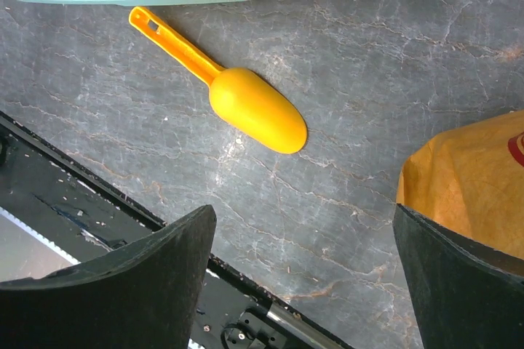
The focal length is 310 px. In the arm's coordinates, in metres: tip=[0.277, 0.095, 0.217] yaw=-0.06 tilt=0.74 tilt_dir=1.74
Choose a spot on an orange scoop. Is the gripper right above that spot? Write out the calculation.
Orange scoop: pixel (247, 102)
Spot straight below the gripper: (343, 160)
Error right in the image ≈ -0.096 m
Error up in the image ≈ 0.063 m
Image right, in the arm's axes = (cos(yaw), sin(yaw)) = (cos(-0.06), sin(-0.06)) = (0.998, -0.060)
Image up, in the arm's axes = (-sin(yaw), cos(yaw)) = (0.060, 0.998)
Move = error right · image right + error up · image up = -0.096 · (0.998, -0.060) + 0.063 · (0.060, 0.998) = (-0.092, 0.069) m
Target = tip + move = (0.277, 0.095) + (-0.092, 0.069) = (0.185, 0.164) m
Distance to move = √((-0.092)² + 0.069²) = 0.115 m
Lined up (within 0.02 m)? 0.115 ≥ 0.02, so no
